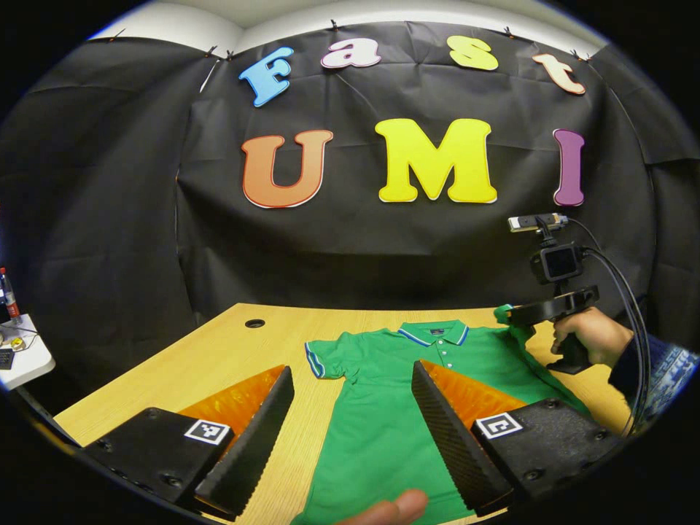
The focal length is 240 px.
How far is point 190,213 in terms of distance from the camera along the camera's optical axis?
672 mm

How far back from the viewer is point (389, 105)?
21.03 inches

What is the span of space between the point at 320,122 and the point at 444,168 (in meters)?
0.397

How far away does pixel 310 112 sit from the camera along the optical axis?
0.586 meters

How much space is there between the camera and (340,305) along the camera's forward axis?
652 mm

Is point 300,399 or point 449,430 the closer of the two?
point 449,430

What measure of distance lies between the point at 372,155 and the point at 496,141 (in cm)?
37.3

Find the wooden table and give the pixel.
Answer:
(216, 357)

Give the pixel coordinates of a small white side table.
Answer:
(20, 362)

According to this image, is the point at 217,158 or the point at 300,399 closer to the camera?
the point at 300,399

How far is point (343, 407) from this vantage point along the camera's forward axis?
253 mm

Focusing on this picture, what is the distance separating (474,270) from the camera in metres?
0.582

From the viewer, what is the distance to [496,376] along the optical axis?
28.2 centimetres

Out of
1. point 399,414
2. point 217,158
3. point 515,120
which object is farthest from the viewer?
point 217,158

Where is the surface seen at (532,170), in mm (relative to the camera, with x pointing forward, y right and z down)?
(470, 525, -304)

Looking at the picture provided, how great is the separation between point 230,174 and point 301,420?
2.465 ft

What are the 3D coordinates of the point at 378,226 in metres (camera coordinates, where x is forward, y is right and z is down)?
(0.597, 0.075, -0.107)

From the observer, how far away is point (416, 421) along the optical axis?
0.216 m

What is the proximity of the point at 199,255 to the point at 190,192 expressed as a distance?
26.2 centimetres

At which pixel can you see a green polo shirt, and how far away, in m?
[378, 407], 0.249 m
